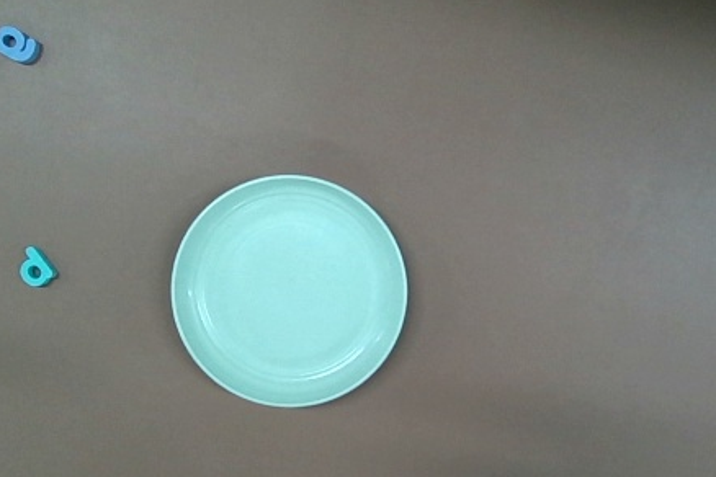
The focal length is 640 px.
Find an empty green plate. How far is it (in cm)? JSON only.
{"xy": [290, 289], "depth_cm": 55.4}
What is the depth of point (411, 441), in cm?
57.7
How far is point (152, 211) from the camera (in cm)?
55.0
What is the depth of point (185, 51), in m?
0.539
